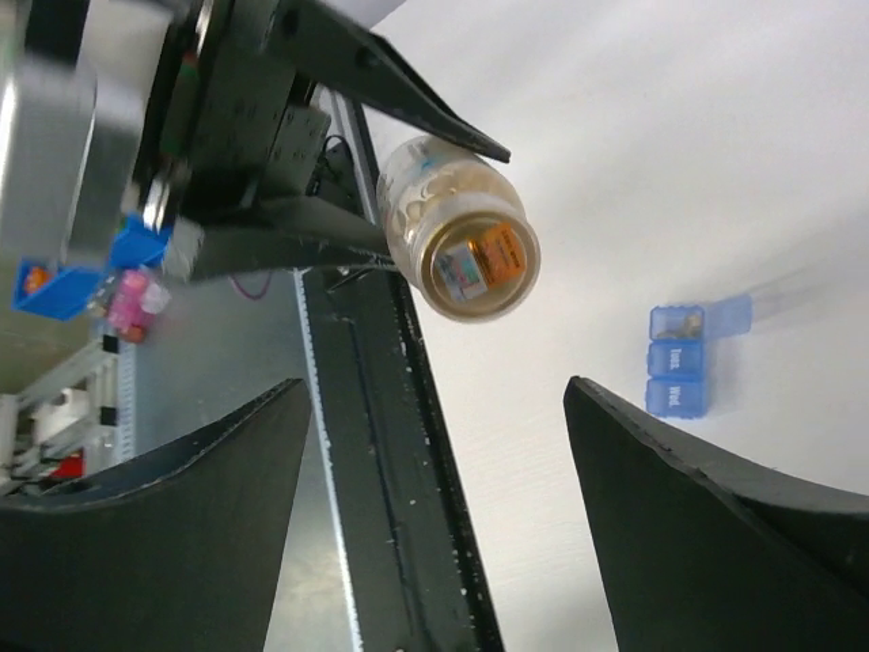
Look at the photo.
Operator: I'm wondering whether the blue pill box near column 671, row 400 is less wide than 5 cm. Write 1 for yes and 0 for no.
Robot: 1
